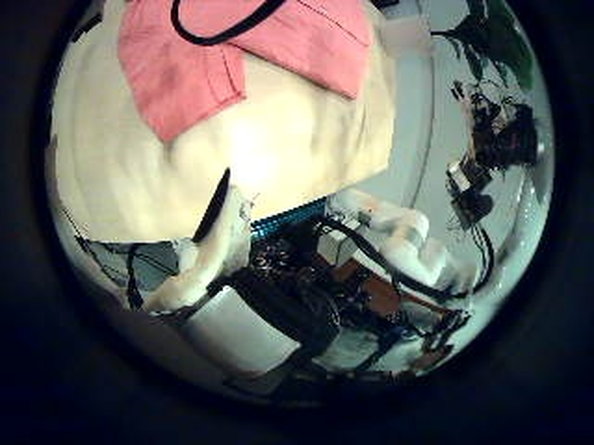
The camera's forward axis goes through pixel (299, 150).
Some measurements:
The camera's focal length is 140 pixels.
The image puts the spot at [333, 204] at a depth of 45.8 cm.
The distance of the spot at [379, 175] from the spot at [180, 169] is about 130.8 cm.
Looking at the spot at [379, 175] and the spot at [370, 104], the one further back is the spot at [379, 175].
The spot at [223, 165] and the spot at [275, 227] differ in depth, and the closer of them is the spot at [223, 165].
